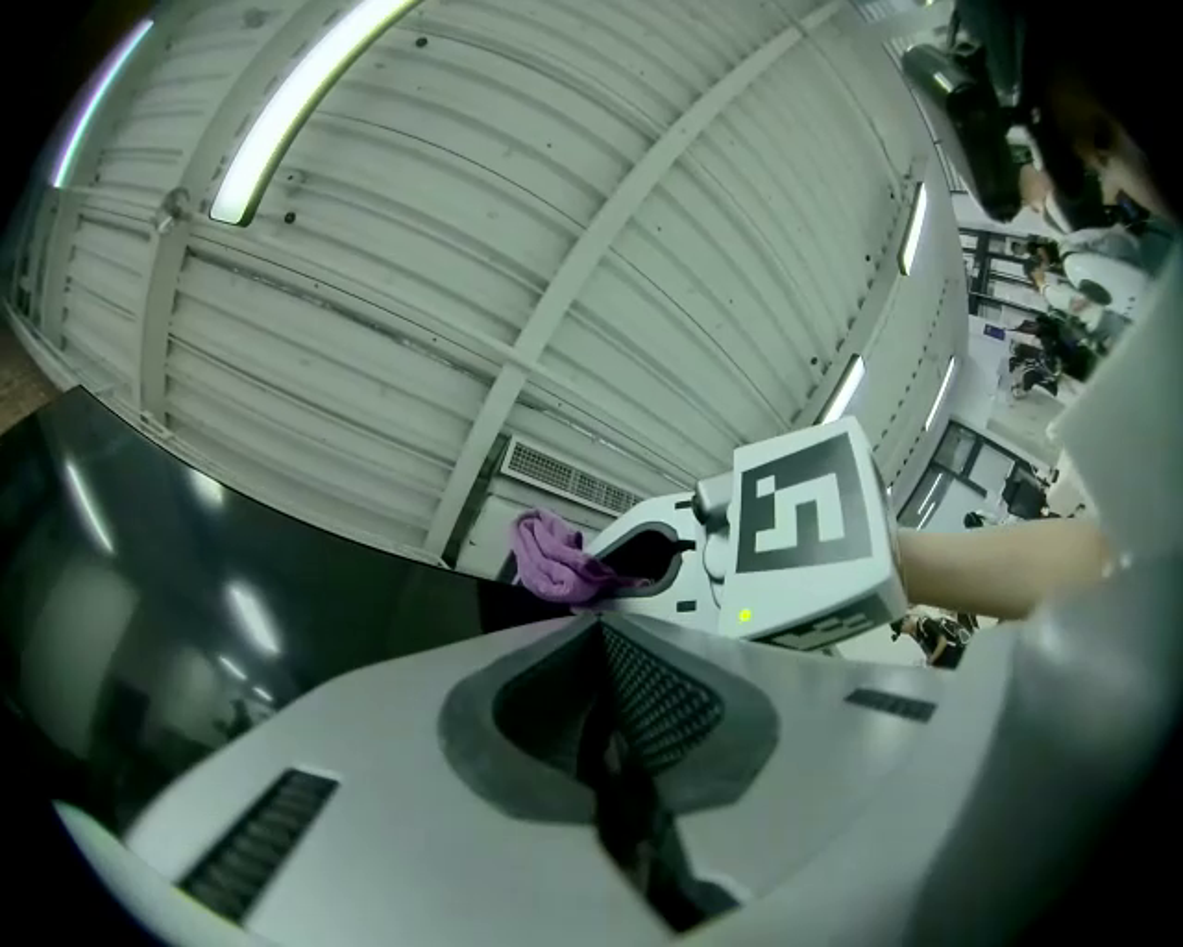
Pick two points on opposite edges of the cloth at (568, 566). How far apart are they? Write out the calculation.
True span ≈ 3.9 cm
Edge pixels: (544, 600), (583, 547)
Span in pixels = √((583 - 544)² + (600 - 547)²) = 66 px
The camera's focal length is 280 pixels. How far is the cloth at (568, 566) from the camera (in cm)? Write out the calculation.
Distance from the camera = focal length × true span / span in pixels = 280 × 3.9 / 66 = 16.5 cm
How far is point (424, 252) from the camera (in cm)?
82.6
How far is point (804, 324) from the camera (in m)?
1.446
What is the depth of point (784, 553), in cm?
8.6
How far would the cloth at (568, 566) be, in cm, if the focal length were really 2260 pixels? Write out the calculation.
Distance from the camera = focal length × true span / span in pixels = 2260 × 3.9 / 66 = 133.5 cm
